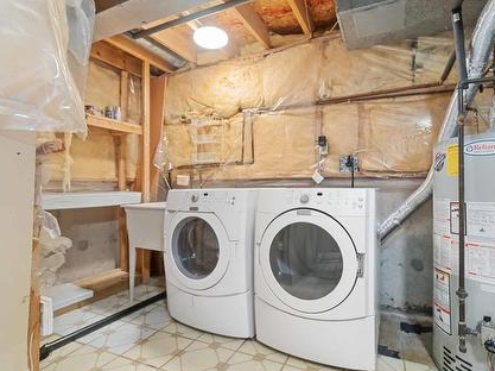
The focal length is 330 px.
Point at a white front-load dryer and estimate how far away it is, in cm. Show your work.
Location: (318, 274)
Endpoints: (306, 190), (330, 364)
Size in pixels = √((330 - 306)² + (364 - 190)²) = 176 px
Actual size ≈ 89.3 cm
Depth = focal length · actual size / size in pixels = 330 · 89.3 / 176 = 167.4 cm
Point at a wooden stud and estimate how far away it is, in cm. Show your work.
Location: (144, 168)
Endpoints: (144, 282), (146, 61)
Size in pixels = √((146 - 144)² + (282 - 61)²) = 221 px
Actual size ≈ 192.1 cm
Depth = focal length · actual size / size in pixels = 330 · 192.1 / 221 = 286.8 cm
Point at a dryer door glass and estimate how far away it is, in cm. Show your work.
Location: (305, 261)
Endpoints: (285, 226), (327, 294)
Size in pixels = √((327 - 285)² + (294 - 226)²) = 80 px
Actual size ≈ 43.8 cm
Depth = focal length · actual size / size in pixels = 330 · 43.8 / 80 = 180.7 cm
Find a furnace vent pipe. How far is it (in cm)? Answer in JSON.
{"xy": [475, 70], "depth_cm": 165.1}
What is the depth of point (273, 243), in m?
1.821
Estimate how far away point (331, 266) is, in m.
1.752
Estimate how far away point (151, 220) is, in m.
2.298
